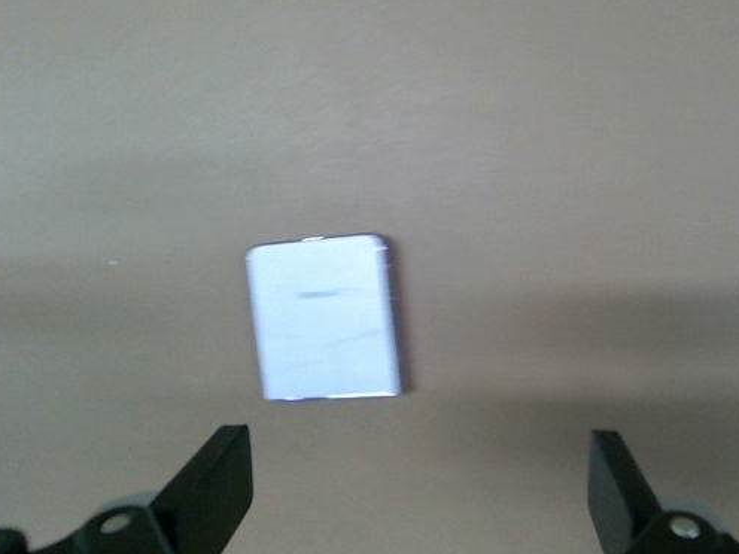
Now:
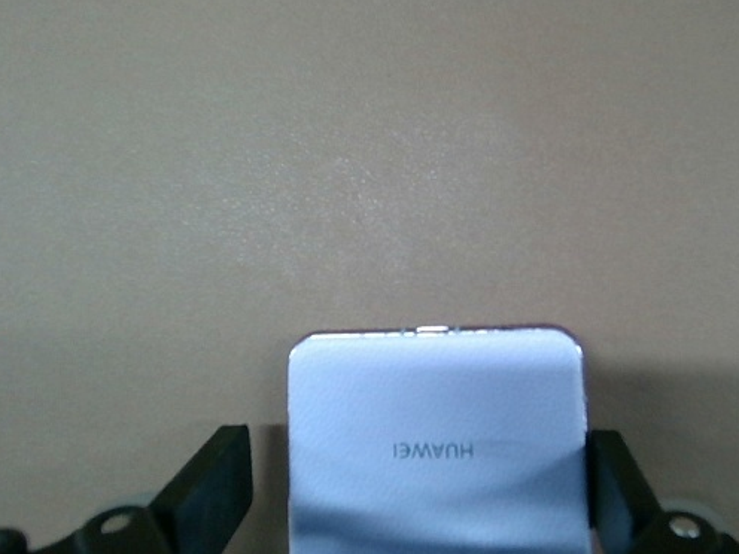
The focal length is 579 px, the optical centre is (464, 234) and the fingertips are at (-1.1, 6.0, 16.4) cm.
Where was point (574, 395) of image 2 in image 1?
[378, 266]
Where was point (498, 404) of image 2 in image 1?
[344, 273]
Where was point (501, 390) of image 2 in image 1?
[345, 267]
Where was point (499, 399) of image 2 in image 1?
[344, 271]
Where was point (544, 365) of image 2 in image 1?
[363, 254]
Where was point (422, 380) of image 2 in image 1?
[308, 264]
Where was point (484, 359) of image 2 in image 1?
[336, 253]
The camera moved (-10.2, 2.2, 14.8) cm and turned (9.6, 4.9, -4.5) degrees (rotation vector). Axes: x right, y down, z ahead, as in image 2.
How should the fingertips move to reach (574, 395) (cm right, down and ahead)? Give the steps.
Same point in image 1: (378, 266)
Lens distortion: small
Corrected for the turn = (378, 266) rotated by (-9.6, -4.9, 4.5) degrees = (318, 357)
Disparity in x = 318 - 574 = -256 px
Pixels from centre = 318 - 464 = -146 px
Depth = (focal length * move right - pixels from centre * move ahead) / disparity = (579 * (-10.2) - (-146) * 14.8) / (-256) = (-5905.8 - (-2160.8)) / (-256) = -3745 / (-256) = 14.6 cm
Right of the camera = (x - centre x) * depth / focal length = (574 - 464) * 14.6 / 579 = 2.8 cm
Down from the camera = (y - centre y) * depth / focal length = (395 - 234) * 14.6 / 579 = 4.1 cm
From the fingertips = (right, down, depth) - fingertips = (2.8, 4.1, 14.6) - (-1.1, 6.0, 16.4) = (3.9, -1.9, -1.8) cm
Would the fingertips close on that exact spot? no
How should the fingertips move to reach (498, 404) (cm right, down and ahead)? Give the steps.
Same point in image 1: (344, 273)
Lens distortion: small
Corrected for the turn = (344, 273) rotated by (-9.6, -4.9, 4.5) degrees = (281, 362)
Disparity in x = 281 - 498 = -217 px
Pixels from centre = 281 - 464 = -183 px
Depth = (focal length * move right - pixels from centre * move ahead) / disparity = (579 * (-10.2) - (-183) * 14.8) / (-217) = (-5905.8 - (-2708.4)) / (-217) = -3197.4 / (-217) = 14.7 cm
Right of the camera = (x - centre x) * depth / focal length = (498 - 464) * 14.7 / 579 = 0.9 cm
Down from the camera = (y - centre y) * depth / focal length = (404 - 234) * 14.7 / 579 = 4.3 cm
From the fingertips = (right, down, depth) - fingertips = (0.9, 4.3, 14.7) - (-1.1, 6.0, 16.4) = (2.0, -1.7, -1.7) cm
Would the fingertips close on that exact spot? no
